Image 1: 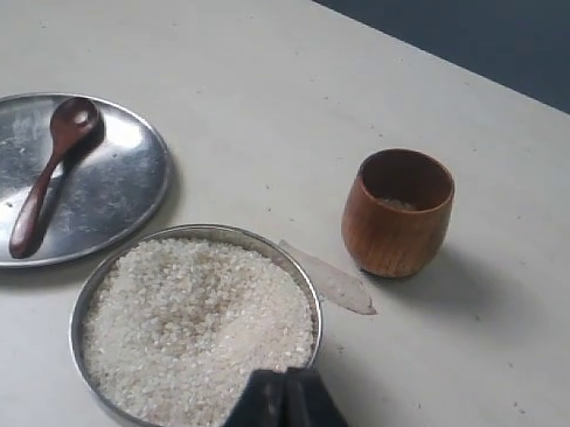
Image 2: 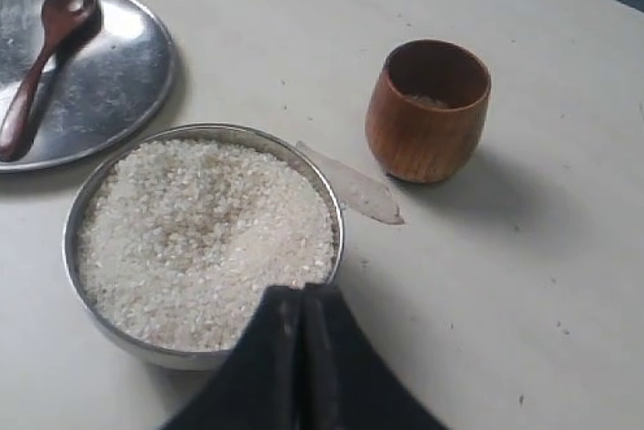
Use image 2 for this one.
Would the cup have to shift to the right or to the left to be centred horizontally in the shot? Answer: left
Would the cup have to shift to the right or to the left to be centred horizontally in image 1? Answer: left
